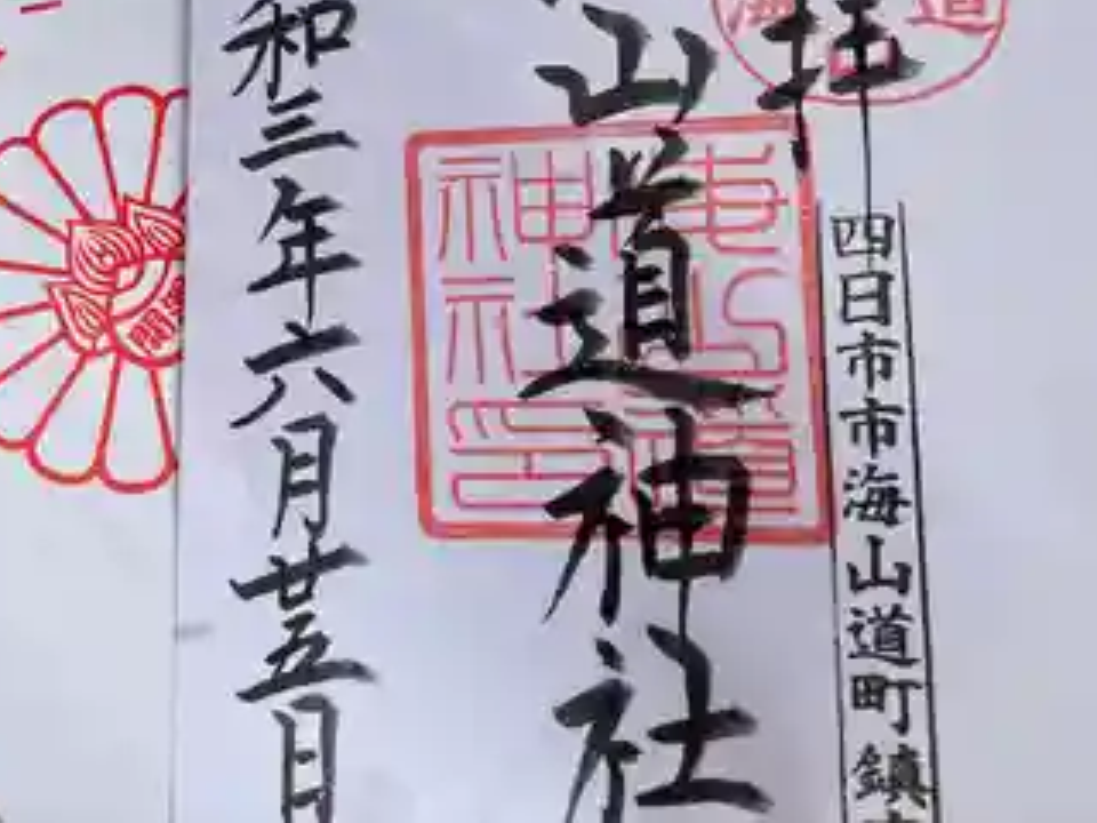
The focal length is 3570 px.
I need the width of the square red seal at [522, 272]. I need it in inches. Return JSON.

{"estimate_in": 1.9}

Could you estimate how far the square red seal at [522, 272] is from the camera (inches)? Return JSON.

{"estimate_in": 16.4}

